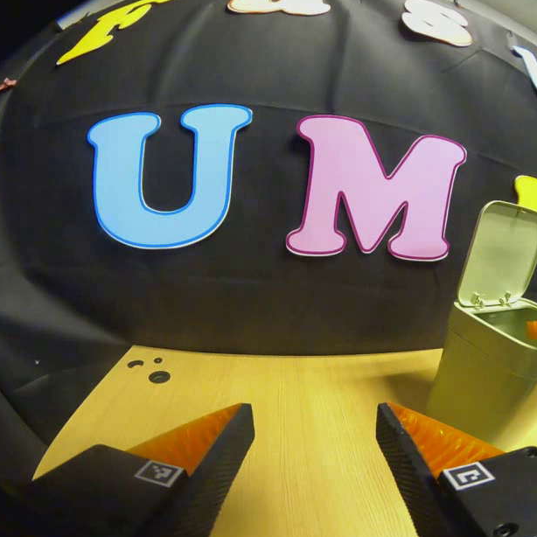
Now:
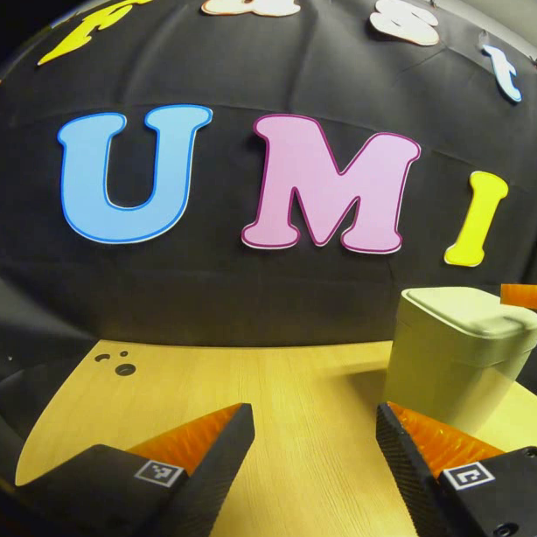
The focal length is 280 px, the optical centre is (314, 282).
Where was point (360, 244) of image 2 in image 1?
[408, 251]
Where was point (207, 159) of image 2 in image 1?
[249, 162]
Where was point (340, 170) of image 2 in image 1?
[387, 173]
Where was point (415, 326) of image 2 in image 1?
[466, 336]
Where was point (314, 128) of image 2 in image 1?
[359, 130]
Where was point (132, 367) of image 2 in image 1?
[166, 375]
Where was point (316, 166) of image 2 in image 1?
[362, 170]
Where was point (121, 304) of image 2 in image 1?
[157, 310]
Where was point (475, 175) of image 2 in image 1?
[519, 179]
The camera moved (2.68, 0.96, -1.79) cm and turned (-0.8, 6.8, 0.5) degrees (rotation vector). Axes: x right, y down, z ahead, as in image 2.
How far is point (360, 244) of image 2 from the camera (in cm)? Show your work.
In image 1: (408, 251)
Lens distortion: too large to triangulate
Depth ≈ 58.9 cm
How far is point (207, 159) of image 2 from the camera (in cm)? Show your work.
In image 1: (249, 162)
Lens distortion: too large to triangulate
Depth ≈ 44.5 cm
